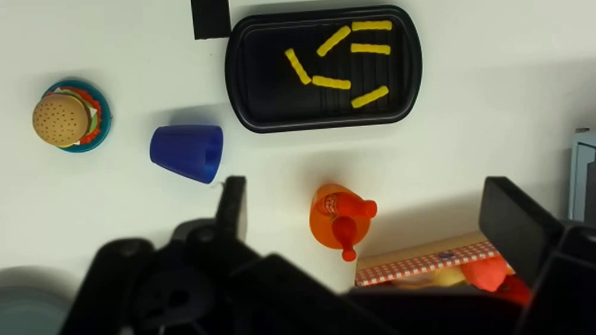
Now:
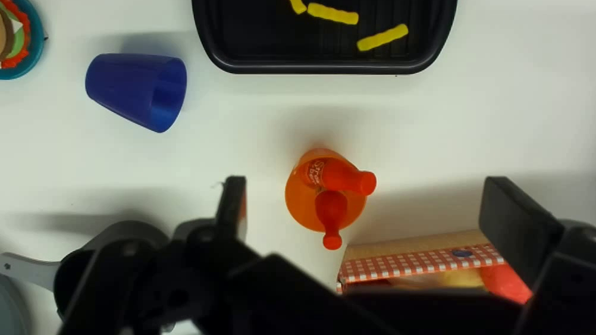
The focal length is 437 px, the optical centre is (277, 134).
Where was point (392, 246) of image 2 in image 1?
[393, 255]
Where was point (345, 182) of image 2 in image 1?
[353, 209]
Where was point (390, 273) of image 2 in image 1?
[394, 275]
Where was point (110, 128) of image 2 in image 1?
[164, 183]
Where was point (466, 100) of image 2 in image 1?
[437, 137]
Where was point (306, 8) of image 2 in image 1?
[311, 79]
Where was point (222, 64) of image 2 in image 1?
[251, 127]
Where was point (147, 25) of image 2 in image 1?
[190, 102]
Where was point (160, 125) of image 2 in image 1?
[208, 178]
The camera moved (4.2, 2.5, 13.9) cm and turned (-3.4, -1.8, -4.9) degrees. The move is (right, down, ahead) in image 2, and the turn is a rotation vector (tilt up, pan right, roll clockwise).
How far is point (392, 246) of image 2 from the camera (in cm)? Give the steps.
Match in image 1: (393, 255)
Lens distortion: small
Corrected for the turn = (393, 255) rotated by (3.4, 1.8, 4.9) degrees = (396, 238)
Shift in y = 238 - 246 = -8 px, too small to triangulate
Depth ≈ 49.1 cm
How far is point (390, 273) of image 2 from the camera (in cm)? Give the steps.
Match in image 1: (394, 275)
Lens distortion: small
Corrected for the turn = (394, 275) rotated by (3.4, 1.8, 4.9) degrees = (395, 258)
Shift in y = 258 - 273 = -15 px
Pixels from centre = 258 - 134 = 124 px
Depth = (focal length · move down - pixels from centre · move ahead) / shift = (437 · 2.5 - 124 · 13.9) / (-15) = (1092.5 - 1723.6) / (-15) = -631.1 / (-15) = 42.1 cm
